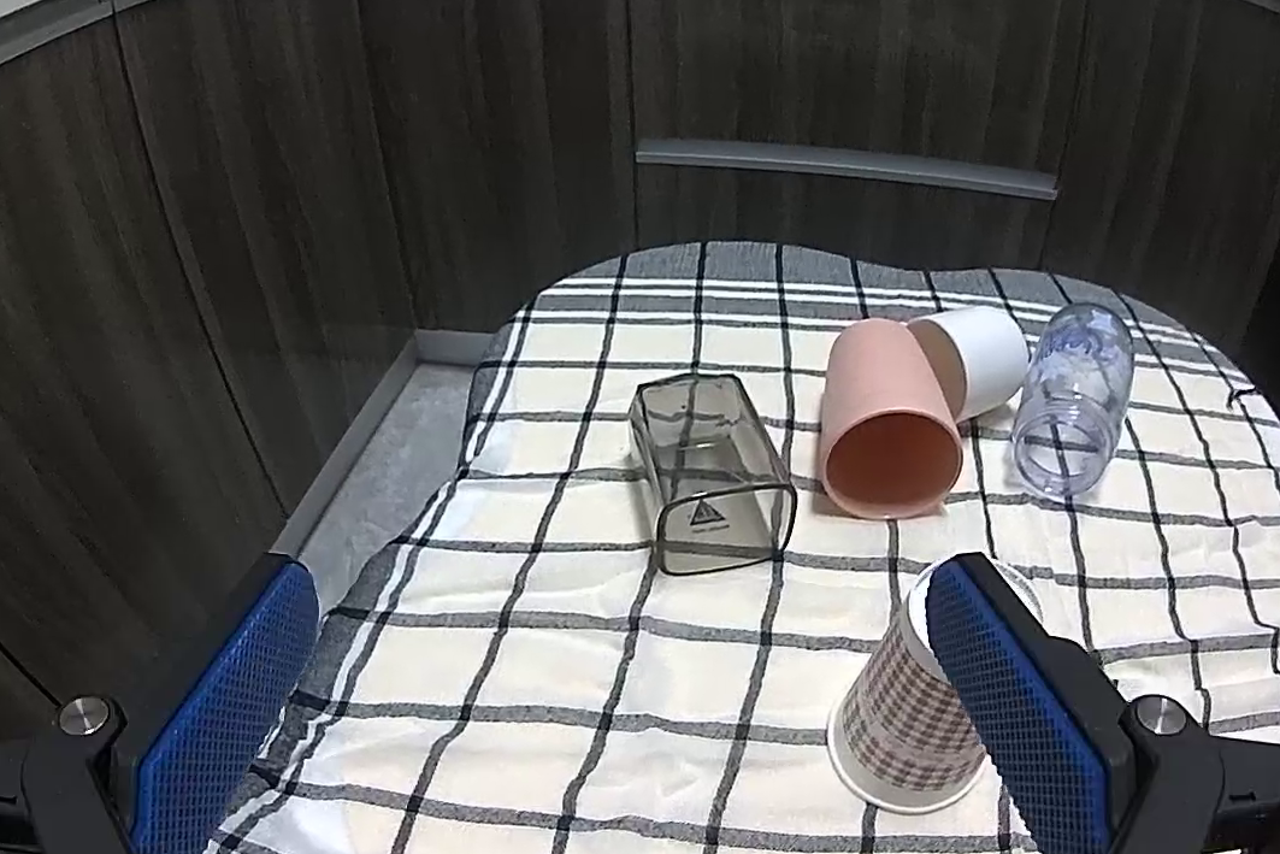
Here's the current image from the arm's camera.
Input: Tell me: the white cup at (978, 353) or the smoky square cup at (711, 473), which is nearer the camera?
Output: The smoky square cup.
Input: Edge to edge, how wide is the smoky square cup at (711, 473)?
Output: 0.068 m.
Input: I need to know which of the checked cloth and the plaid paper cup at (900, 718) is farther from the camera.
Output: The checked cloth.
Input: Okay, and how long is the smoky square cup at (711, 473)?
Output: 0.103 m.
